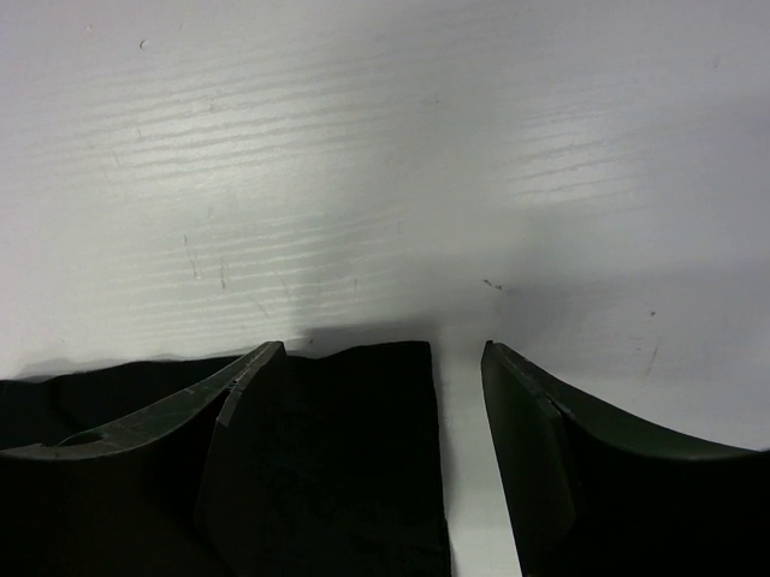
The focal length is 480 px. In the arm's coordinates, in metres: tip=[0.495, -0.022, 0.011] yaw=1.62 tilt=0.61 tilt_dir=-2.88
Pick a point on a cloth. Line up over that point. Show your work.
Cloth: pixel (361, 456)
Where the gripper would land: (384, 343)
Error right in the image: about -0.009 m
Error up in the image: about -0.043 m
Image right, in the arm's axes = (cos(yaw), sin(yaw)) = (cos(1.62), sin(1.62)) = (-0.049, 0.999)
Image up, in the arm's axes = (-sin(yaw), cos(yaw)) = (-0.999, -0.049)
Move = error right * image right + error up * image up = -0.009 * (-0.049, 0.999) + (-0.043) * (-0.999, -0.049) = (0.043, -0.007) m
Target = tip + move = (0.495, -0.022) + (0.043, -0.007) = (0.538, -0.029) m
Distance to move = sqrt(0.043^2 + (-0.007)^2) = 0.044 m
Lined up before the move (within 0.02 m)? 0.044 >= 0.02, so no
